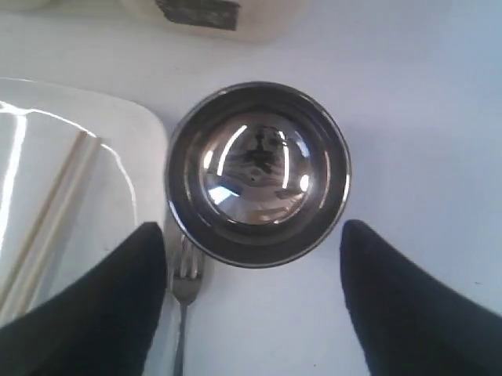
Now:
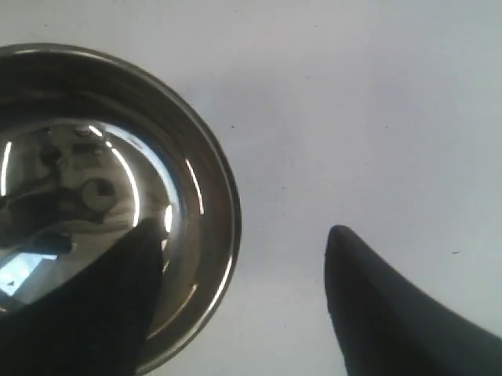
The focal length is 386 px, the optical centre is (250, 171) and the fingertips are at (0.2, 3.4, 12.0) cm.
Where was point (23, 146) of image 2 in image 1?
[250, 130]
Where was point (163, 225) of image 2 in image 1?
[299, 186]
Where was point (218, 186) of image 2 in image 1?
[341, 172]
